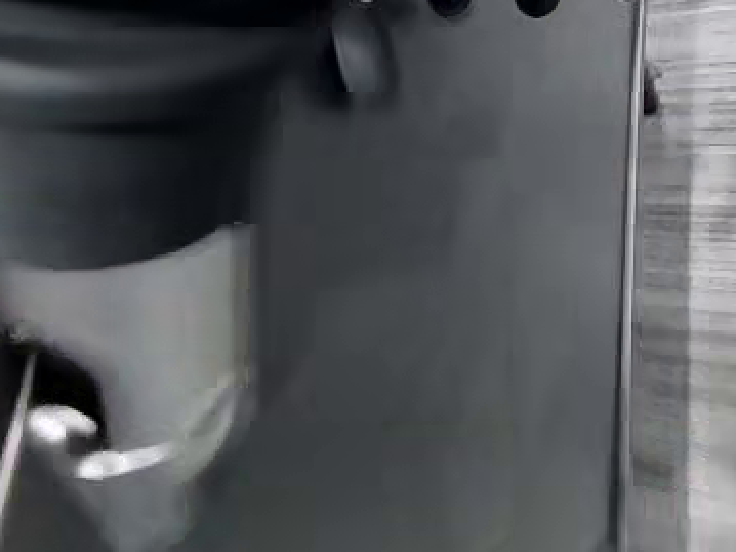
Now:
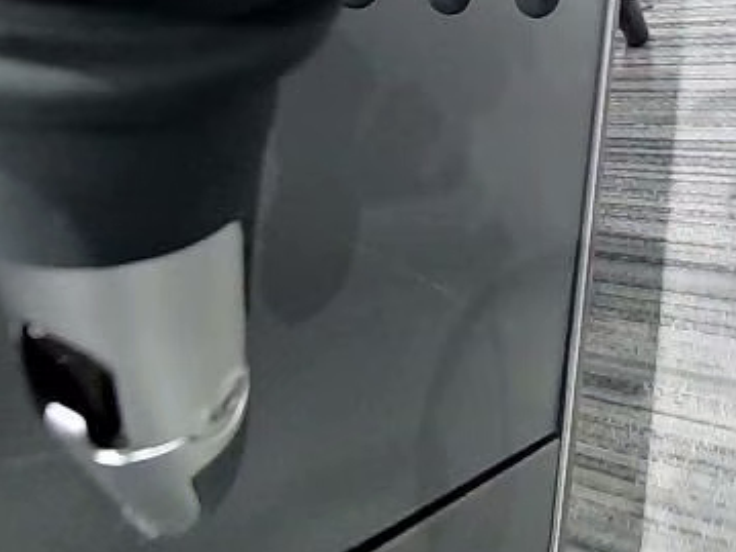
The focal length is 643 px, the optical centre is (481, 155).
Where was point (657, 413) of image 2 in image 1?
[693, 493]
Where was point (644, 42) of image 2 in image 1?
[656, 109]
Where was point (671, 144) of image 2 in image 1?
[687, 210]
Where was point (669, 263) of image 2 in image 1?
[694, 333]
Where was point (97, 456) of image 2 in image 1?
on the gripper
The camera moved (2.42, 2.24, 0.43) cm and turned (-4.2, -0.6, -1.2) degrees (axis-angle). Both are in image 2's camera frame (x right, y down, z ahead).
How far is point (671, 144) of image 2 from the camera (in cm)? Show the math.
Match in image 1: (687, 210)
Lens distortion: small
Without the rotation = (687, 210) rotated by (4.2, 0.6, 1.2) degrees = (693, 167)
Parallax in y = 167 − 144 = 23 px
Pixels from centre = 167 − 155 = 12 px
Depth = (focal length × move down − pixels from centre × move ahead) ÷ parallax = (643 × 2.24 − 12 × 0.43) ÷ 23 = (1440.32 − 5.16) ÷ 23 = 1435.16 ÷ 23 = 62.4 cm
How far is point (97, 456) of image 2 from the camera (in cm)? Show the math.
Match in image 1: it moves with the camera, so can't triangulate
Estimated depth ≈ 7.5 cm
